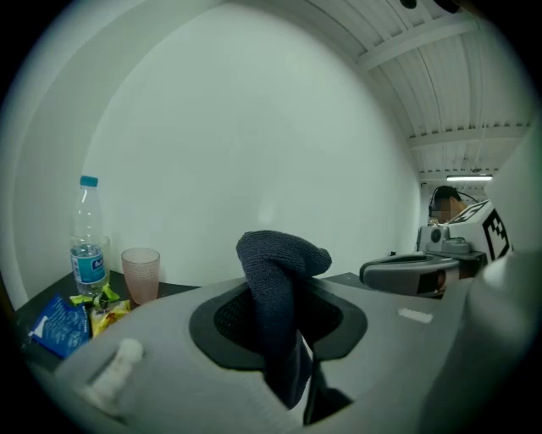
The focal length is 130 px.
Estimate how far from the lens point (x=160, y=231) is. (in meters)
0.241 meters
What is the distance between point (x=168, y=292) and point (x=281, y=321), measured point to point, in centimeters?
28.9 centimeters
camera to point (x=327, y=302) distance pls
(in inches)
2.5 inches
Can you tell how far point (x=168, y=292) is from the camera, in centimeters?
21.3 centimeters
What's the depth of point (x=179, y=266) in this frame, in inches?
10.3 inches
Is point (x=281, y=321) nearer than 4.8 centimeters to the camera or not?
no
